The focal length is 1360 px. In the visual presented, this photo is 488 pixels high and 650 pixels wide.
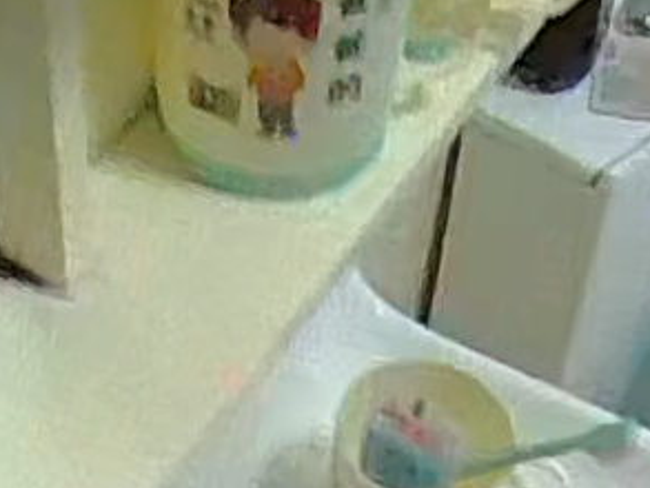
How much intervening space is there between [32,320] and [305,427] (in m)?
0.28

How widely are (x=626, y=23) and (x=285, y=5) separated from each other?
545 millimetres

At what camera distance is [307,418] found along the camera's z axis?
0.66 metres

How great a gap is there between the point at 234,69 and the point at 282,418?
29.4cm

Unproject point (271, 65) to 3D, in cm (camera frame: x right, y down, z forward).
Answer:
(-1.6, -5.2, 39.8)

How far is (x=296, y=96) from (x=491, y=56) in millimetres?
111

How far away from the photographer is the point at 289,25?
15.32 inches

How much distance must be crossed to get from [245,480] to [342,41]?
315 mm

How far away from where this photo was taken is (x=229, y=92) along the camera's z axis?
408 millimetres

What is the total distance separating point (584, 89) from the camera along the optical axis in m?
0.84

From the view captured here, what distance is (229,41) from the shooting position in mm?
390

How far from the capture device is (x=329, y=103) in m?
0.41

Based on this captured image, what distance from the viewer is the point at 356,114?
42.3 centimetres

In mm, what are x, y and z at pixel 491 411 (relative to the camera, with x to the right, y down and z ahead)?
(75, 76, 619)

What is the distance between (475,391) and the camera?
2.036ft

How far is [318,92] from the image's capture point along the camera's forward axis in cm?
40.9

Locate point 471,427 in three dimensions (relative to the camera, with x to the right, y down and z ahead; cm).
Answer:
(6.6, 8.2, 61.7)

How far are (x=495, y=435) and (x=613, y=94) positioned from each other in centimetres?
30.7
